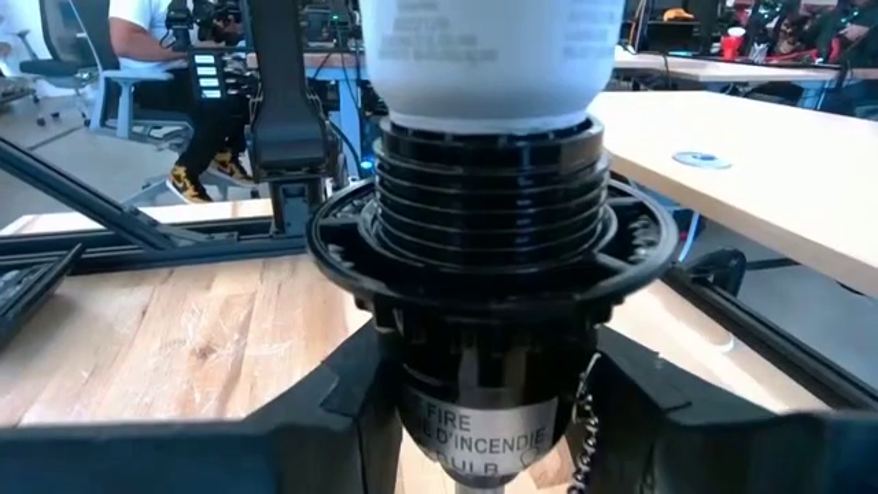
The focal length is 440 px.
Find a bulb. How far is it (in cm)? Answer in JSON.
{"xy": [489, 67], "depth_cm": 5.9}
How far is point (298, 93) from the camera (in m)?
0.40
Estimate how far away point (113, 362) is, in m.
0.32
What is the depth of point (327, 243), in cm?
7.7
